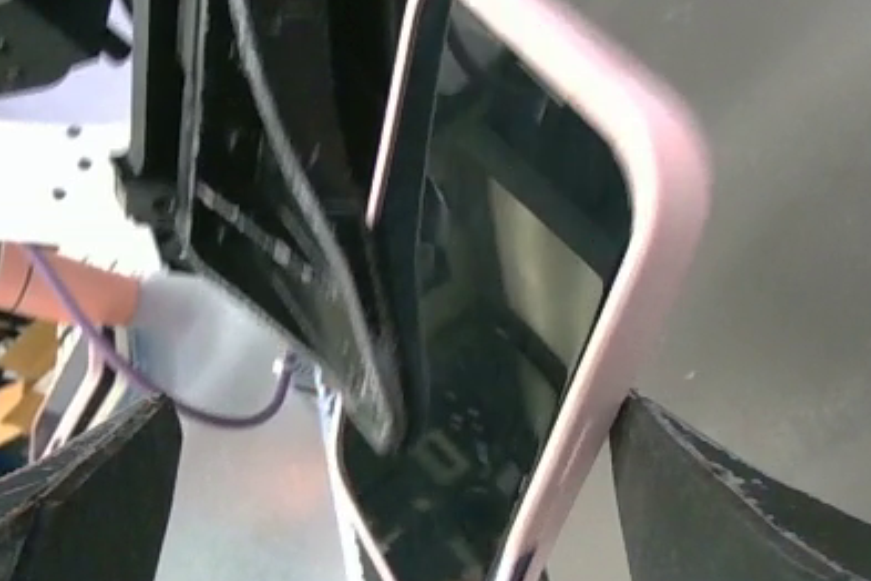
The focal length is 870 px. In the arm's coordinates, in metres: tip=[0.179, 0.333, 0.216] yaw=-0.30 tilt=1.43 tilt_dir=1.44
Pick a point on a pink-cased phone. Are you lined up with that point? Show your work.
Pink-cased phone: at (621, 100)
Going straight down, the gripper lands at: (495, 445)
Offset right in the picture ≈ 0.059 m
Offset up in the picture ≈ 0.026 m
Picture right, in the arm's axes = (cos(yaw), sin(yaw)) = (cos(-0.30), sin(-0.30)) = (0.955, -0.296)
Picture up, in the arm's axes = (-sin(yaw), cos(yaw)) = (0.296, 0.955)
Move = offset right × picture right + offset up × picture up = 0.059 × (0.955, -0.296) + 0.026 × (0.296, 0.955) = (0.064, 0.007) m
Goal = tip + move = (0.179, 0.333) + (0.064, 0.007) = (0.243, 0.340) m
Distance to move = √(0.064² + 0.007²) = 0.064 m
Lined up (within 0.02 m)? 0.064 ≥ 0.02, so no
